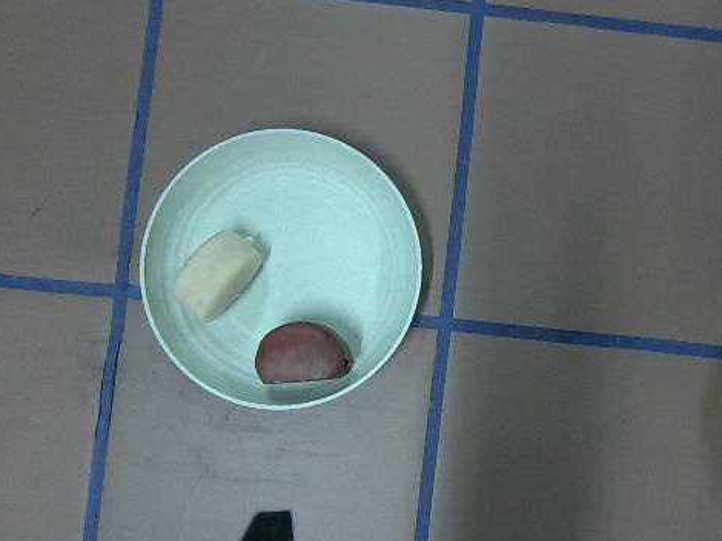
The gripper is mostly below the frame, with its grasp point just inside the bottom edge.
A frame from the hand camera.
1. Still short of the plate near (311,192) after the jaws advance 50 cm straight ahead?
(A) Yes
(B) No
B
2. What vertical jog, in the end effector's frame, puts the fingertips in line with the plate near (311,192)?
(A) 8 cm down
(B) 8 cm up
B
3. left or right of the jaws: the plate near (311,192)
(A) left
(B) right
A
